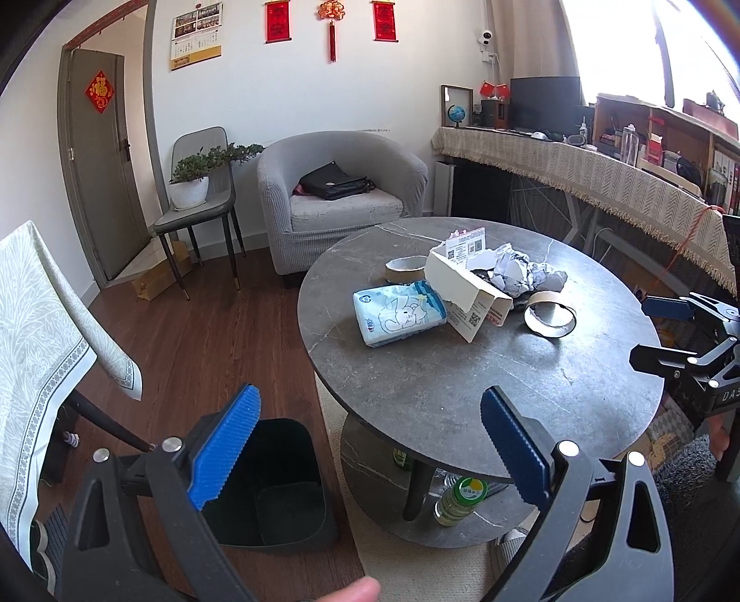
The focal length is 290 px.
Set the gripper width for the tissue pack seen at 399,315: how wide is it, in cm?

7.6 cm

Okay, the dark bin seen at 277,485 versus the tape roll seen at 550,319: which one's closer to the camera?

The tape roll is closest.

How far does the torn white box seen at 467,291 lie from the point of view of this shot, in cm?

About 22.8 cm.

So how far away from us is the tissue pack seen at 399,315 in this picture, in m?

Somewhere near 0.239 m.

